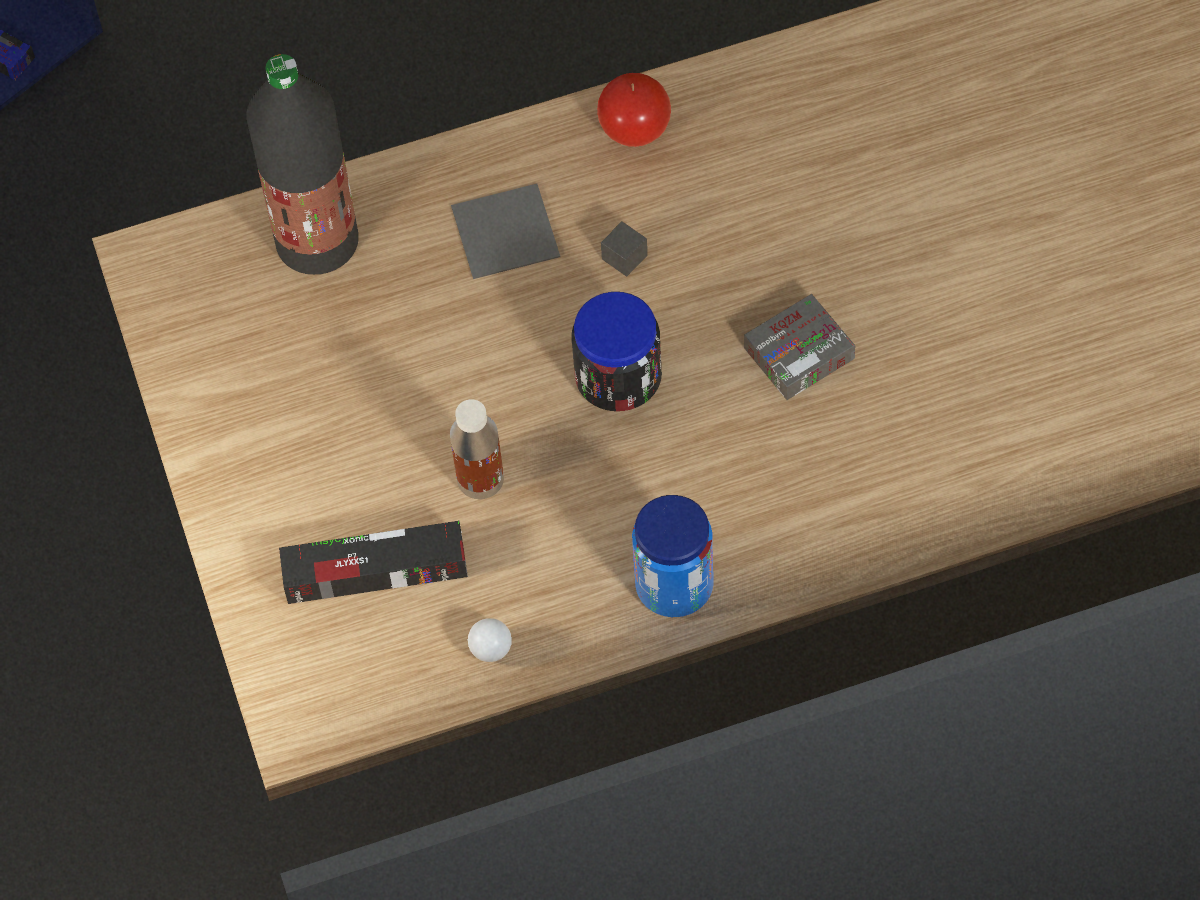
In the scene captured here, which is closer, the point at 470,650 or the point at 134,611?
the point at 470,650

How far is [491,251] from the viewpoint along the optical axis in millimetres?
3571

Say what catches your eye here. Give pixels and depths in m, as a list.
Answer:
- box (373,562): 3.360 m
- bottle (476,451): 3.349 m

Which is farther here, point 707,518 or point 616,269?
point 616,269

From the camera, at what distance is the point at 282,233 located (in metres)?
3.52

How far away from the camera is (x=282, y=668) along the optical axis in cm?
335.0

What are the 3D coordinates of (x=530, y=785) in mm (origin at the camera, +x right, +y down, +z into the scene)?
(-83, 399, 4070)

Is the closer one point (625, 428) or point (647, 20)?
point (625, 428)

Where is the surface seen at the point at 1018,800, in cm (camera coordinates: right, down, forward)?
(42.0, 35.1, 342.7)

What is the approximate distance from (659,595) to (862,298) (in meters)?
0.42

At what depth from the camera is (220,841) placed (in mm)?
4051

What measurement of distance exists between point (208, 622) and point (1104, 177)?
1277 mm

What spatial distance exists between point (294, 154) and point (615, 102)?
385 mm

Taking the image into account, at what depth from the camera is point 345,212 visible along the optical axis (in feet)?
11.51

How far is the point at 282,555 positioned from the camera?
3.37 metres

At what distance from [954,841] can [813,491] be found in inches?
15.22

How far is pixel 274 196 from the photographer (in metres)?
3.46

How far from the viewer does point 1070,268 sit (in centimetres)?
353.6
